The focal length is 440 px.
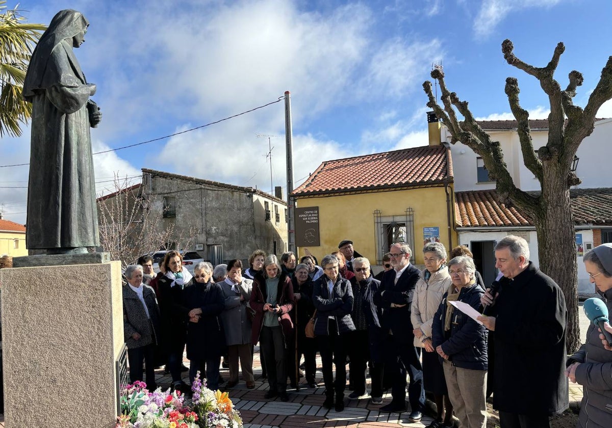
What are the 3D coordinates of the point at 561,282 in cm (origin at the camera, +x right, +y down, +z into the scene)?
(362, 97, 627)

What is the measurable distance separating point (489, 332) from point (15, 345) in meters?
3.90

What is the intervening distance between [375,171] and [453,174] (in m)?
3.51

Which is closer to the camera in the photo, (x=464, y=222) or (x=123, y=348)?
(x=123, y=348)

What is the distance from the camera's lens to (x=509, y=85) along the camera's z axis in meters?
7.03

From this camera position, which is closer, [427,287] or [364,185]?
[427,287]

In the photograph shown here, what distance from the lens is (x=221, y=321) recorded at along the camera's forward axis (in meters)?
5.71

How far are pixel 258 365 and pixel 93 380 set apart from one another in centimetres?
458

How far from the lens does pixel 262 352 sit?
559 cm

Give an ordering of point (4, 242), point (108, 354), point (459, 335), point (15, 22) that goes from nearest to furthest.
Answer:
point (108, 354) → point (459, 335) → point (15, 22) → point (4, 242)

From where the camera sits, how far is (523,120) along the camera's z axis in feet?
22.8

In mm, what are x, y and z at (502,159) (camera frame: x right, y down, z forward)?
(3163, -876, 7141)

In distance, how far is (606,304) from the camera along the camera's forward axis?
8.23ft

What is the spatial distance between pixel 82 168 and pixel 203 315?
9.44ft

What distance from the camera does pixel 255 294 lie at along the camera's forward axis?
219 inches

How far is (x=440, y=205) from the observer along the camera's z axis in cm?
1490

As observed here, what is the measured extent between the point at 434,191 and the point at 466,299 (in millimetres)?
11780

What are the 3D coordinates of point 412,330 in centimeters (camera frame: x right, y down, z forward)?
(111, 122, 461)

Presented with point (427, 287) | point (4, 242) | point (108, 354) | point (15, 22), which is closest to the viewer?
point (108, 354)

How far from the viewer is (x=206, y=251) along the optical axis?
80.0 feet

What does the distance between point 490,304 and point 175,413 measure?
2371 mm

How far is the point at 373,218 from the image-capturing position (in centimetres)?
1580

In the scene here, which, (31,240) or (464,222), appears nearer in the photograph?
(31,240)
